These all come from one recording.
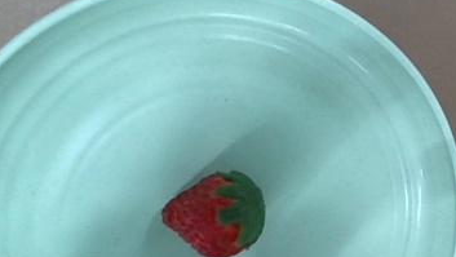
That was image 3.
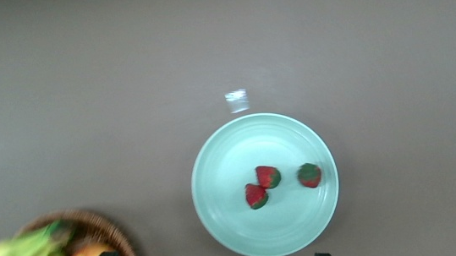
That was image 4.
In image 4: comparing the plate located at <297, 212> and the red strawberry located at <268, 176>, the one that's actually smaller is the red strawberry.
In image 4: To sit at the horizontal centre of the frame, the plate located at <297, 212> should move left.
